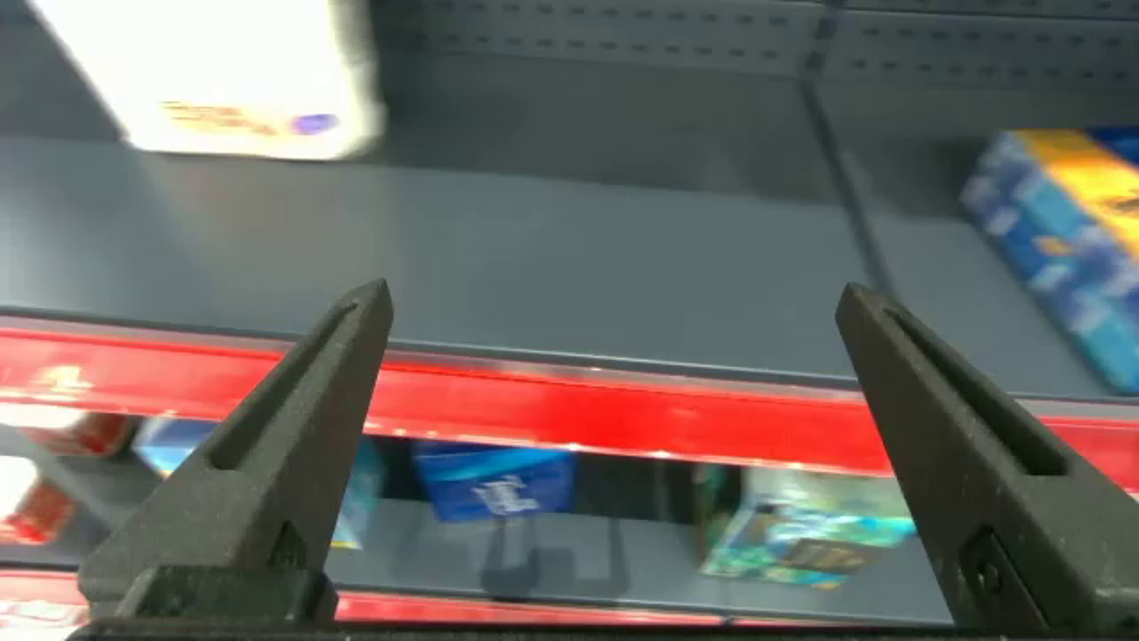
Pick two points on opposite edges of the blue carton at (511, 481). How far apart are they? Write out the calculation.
Physical size ≈ 15.2 cm
Edge pixels: (422, 481), (573, 481)
Size in the image = 573 − 422 = 151 px
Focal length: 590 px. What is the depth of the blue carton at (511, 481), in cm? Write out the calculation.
Distance from the camera = focal length × physical size / size in the image = 590 × 15.2 / 151 = 59.4 cm
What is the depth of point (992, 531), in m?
0.077
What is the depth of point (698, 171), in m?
0.380
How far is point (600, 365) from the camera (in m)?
0.276
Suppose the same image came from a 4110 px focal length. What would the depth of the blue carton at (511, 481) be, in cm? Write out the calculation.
Distance from the camera = focal length × physical size / size in the image = 4110 × 15.2 / 151 = 413.7 cm
